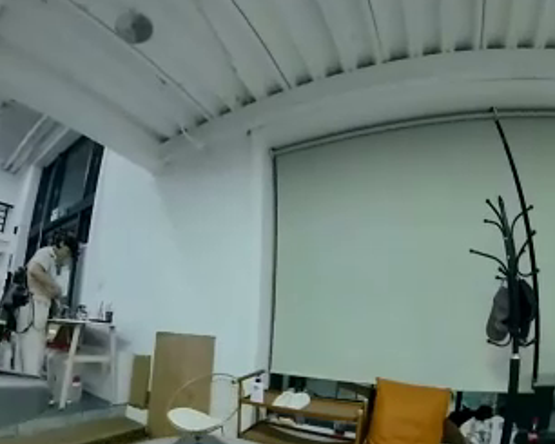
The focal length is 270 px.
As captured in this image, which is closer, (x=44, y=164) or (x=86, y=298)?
(x=86, y=298)

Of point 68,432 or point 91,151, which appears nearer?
point 68,432

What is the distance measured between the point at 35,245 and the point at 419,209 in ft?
19.947

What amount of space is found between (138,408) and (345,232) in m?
2.157

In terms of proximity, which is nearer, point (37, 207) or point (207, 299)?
point (207, 299)

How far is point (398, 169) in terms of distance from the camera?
2015mm

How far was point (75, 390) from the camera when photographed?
4.947 feet

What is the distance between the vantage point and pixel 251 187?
2.188m

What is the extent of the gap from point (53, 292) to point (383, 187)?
8.767 feet

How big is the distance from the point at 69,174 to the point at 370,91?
16.336 feet

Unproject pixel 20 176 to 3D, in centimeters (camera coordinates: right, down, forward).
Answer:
(-606.6, -157.0, 502.2)

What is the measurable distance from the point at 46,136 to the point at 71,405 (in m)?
5.539

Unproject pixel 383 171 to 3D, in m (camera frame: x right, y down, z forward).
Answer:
(0.756, -0.374, 2.050)

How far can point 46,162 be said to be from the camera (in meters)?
4.927

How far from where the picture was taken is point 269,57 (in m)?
1.975

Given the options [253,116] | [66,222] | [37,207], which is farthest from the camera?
[37,207]

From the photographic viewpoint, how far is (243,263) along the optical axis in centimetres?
196.2

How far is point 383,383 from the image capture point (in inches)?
52.14

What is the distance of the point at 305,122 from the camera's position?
2.274 metres

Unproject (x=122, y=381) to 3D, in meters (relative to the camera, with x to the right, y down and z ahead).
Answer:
(-1.305, 1.351, 1.817)

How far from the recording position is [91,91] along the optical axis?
193.7cm

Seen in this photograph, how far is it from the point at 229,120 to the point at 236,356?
1.945m

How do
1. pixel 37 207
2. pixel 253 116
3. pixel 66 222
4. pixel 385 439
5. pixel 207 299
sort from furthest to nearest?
1. pixel 37 207
2. pixel 66 222
3. pixel 253 116
4. pixel 207 299
5. pixel 385 439
